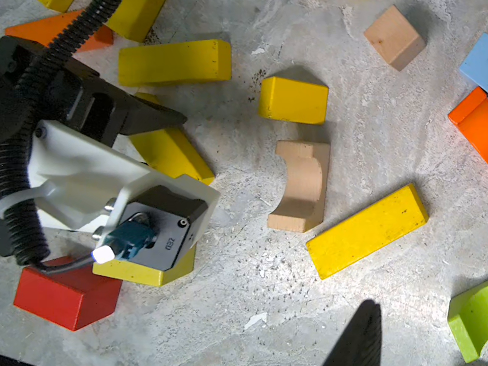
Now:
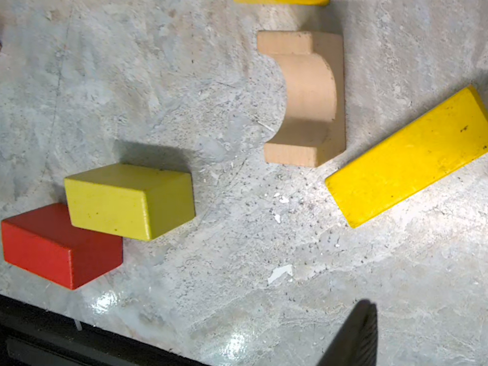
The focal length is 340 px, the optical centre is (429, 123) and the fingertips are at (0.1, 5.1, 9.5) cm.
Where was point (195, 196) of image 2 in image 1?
[196, 253]
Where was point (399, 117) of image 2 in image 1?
[363, 201]
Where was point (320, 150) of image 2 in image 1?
[307, 220]
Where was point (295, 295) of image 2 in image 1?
[266, 339]
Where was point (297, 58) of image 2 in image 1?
[300, 159]
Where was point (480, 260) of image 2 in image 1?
[411, 307]
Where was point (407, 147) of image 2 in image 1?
[366, 221]
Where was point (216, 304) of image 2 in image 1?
[193, 350]
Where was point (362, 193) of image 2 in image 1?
[332, 253]
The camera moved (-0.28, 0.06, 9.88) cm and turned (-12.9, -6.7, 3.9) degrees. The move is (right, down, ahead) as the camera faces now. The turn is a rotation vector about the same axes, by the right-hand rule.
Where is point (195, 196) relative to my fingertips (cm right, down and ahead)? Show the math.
Same point in image 1: (196, 253)
Lens distortion: small
Corrected for the turn = (196, 253) rotated by (12.9, 6.7, -3.9) degrees = (267, 178)
Parallax in x = 267 - 195 = 72 px
Pixels from centre = 267 - 429 = -162 px
Depth = (focal length * move right - pixels from centre * move ahead) / parallax = (340 * (-0.28) - (-162) * 9.88) / 72 = (-95.2 - (-1600.56)) / 72 = 1505.36 / 72 = 20.9 cm
Right of the camera ~ -14.5 cm
Down from the camera ~ 4.2 cm
From the fingertips = (right, down, depth) - fingertips = (-14.5, 4.2, 20.9) - (0.1, 5.1, 9.5) = (-14.6, -0.9, 11.4) cm
Is that point where the fingertips would close? no
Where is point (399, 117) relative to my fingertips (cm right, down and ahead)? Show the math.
Same point in image 1: (363, 201)
Lens distortion: small
Corrected for the turn = (363, 201) rotated by (12.9, 6.7, -3.9) degrees = (407, 125)
Parallax in x = 407 - 399 = 8 px, too small to triangulate
Estimated depth ~ 17.9 cm
Right of the camera = (x - centre x) * depth / focal length = (399 - 429) * 17.9 / 340 = -1.6 cm
Down from the camera = (y - centre y) * depth / focal length = (117 - 123) * 17.9 / 340 = -0.3 cm
From the fingertips = (right, down, depth) - fingertips = (-1.6, -0.3, 17.9) - (0.1, 5.1, 9.5) = (-1.7, -5.4, 8.4) cm
Is that point where the fingertips would close? no
